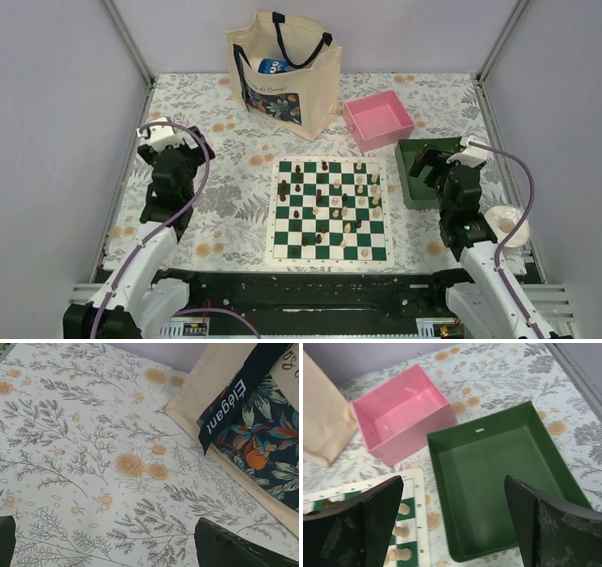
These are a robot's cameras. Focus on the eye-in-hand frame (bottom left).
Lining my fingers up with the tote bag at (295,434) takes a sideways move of 0.20 meters to the right.
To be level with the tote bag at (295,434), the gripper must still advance 0.17 meters.
